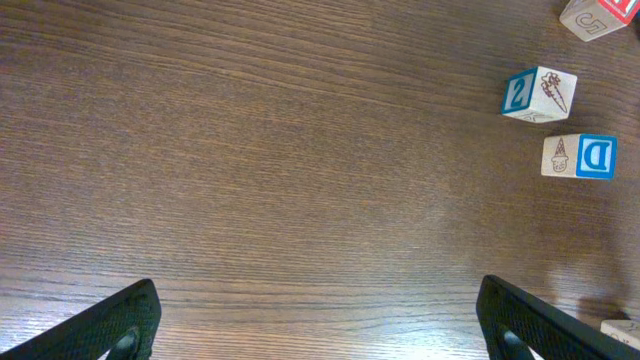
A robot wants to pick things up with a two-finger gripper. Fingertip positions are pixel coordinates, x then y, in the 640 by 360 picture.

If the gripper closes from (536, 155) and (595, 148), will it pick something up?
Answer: Yes

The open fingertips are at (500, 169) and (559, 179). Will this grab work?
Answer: No

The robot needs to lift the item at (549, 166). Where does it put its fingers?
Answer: [[561, 119], [561, 193]]

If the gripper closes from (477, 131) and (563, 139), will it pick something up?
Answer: No

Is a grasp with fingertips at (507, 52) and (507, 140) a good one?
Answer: Yes

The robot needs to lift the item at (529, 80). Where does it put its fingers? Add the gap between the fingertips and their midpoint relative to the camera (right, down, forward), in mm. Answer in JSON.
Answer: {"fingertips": [[495, 121], [549, 66]], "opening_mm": 61, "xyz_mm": [152, -66, 242]}

